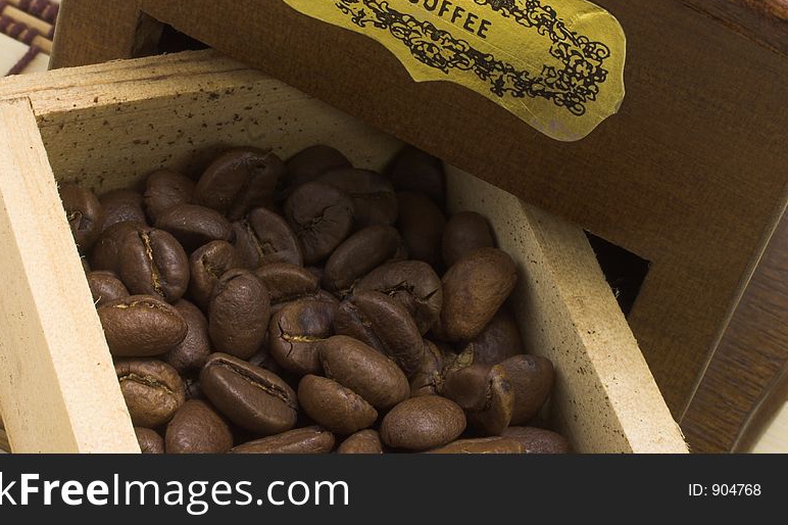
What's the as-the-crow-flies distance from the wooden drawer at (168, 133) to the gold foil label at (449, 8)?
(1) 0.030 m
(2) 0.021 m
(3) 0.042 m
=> (3)
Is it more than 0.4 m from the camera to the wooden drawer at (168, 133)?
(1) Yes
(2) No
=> (2)
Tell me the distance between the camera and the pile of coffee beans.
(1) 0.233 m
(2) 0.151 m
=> (1)
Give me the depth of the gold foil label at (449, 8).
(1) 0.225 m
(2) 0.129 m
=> (1)
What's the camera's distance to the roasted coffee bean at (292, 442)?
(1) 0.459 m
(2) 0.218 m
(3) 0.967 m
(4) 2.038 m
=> (2)
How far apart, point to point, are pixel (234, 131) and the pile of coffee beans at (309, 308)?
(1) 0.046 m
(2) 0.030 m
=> (2)
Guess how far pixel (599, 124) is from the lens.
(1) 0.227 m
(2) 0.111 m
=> (1)
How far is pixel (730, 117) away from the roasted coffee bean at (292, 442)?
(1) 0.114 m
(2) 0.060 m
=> (2)
